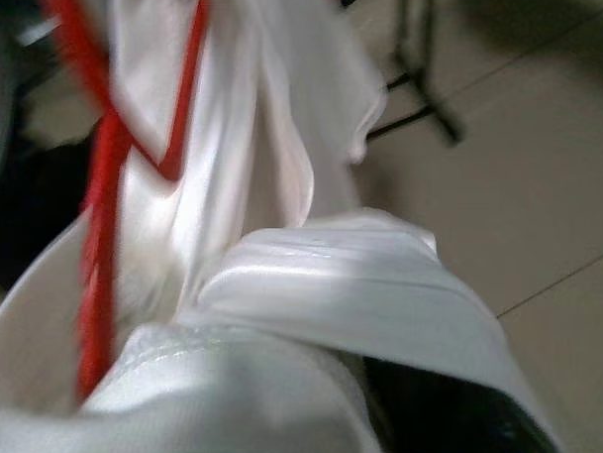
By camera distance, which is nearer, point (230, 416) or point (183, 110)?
point (230, 416)

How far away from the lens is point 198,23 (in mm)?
128

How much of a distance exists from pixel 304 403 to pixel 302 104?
117mm

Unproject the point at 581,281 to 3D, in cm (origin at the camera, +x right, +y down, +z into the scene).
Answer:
(59.2, 11.5, 84.2)

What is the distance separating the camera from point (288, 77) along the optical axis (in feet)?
0.48

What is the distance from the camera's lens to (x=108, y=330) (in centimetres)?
9.3

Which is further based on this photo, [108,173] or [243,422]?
[108,173]

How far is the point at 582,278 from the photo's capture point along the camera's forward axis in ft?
2.77

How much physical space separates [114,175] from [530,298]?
3.065 feet

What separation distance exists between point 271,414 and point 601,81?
4.199 feet

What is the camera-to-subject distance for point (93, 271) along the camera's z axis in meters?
0.09

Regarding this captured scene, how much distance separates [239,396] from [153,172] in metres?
0.07

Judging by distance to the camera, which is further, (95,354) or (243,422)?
(95,354)

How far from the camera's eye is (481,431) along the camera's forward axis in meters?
0.07

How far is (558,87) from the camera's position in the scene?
1037 millimetres

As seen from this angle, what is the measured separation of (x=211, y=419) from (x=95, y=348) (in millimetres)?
42

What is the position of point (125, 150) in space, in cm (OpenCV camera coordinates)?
(-4.5, -2.0, 10.2)

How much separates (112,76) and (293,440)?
0.10m

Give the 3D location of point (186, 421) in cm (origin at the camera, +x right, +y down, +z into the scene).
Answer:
(-1.8, 3.1, 6.3)

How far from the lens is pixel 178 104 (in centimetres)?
12.1

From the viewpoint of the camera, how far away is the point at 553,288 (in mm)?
848
